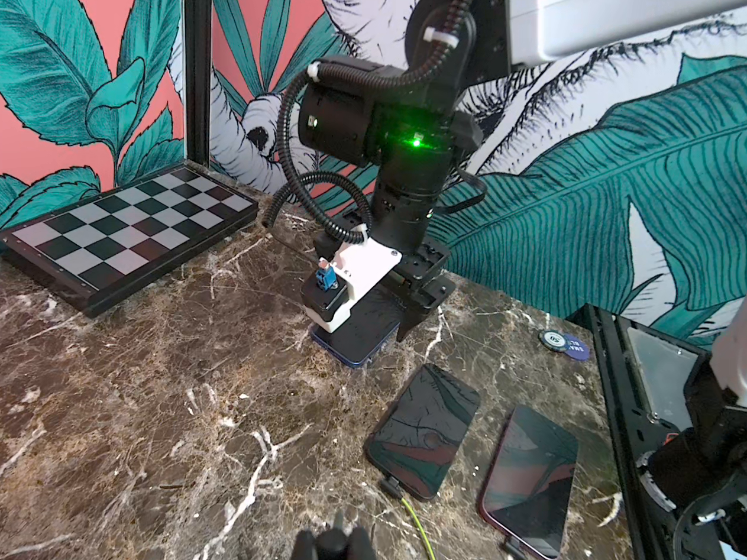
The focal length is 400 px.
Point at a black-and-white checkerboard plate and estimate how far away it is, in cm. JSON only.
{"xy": [104, 245], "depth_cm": 44.8}
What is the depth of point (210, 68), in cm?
67.6
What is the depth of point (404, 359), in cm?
47.2
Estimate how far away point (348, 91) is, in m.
0.307
